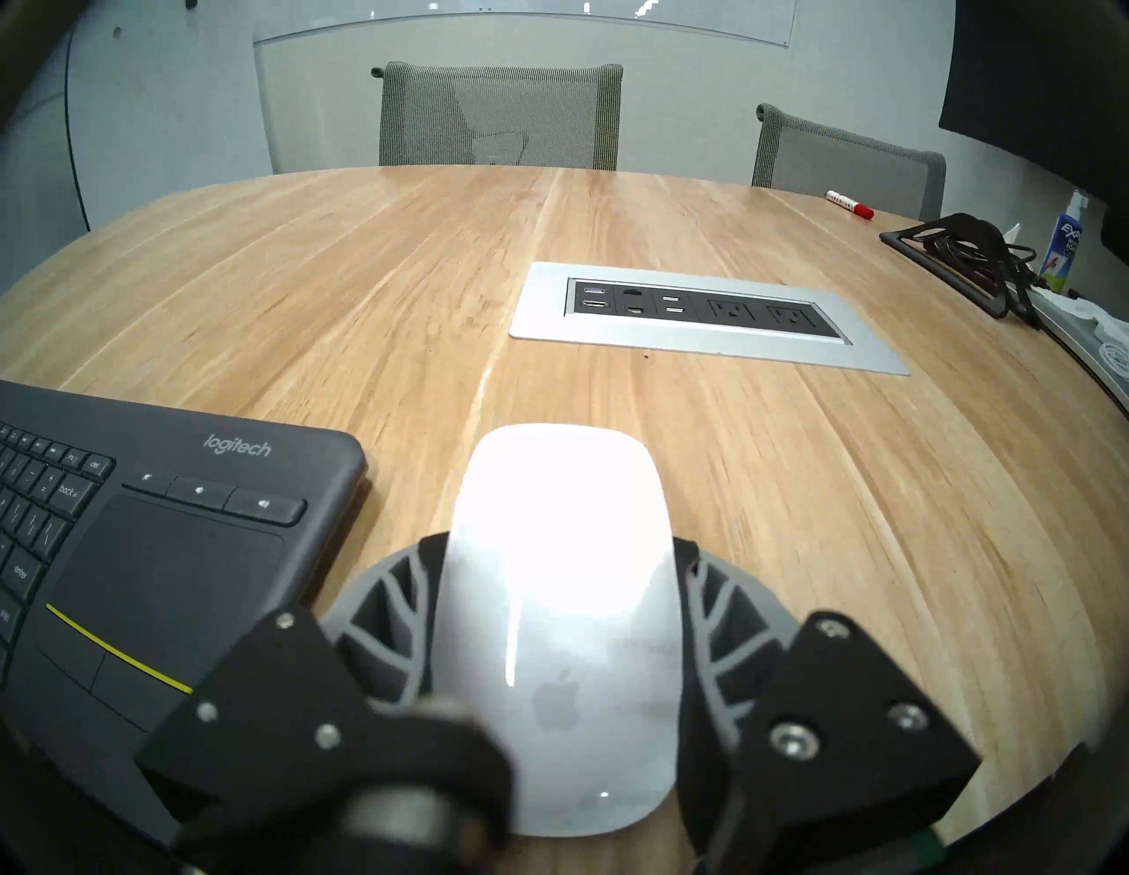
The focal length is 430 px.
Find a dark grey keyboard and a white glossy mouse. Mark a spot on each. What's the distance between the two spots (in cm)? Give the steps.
Dark grey keyboard: pixel (152, 550), depth ~ 10.5 cm
White glossy mouse: pixel (562, 581), depth ~ 9.8 cm
Gap in the image plane ~ 12.0 cm
Depth gap = 10.5 - 9.8 = 0.7 cm
Total distance = sqrt(gap in the image plane**2 + depth gap**2) = sqrt(12.0**2 + 0.7**2) = 12.0 cm
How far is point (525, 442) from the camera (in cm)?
13.0
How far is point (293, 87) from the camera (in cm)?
195.1
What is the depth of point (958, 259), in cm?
45.2
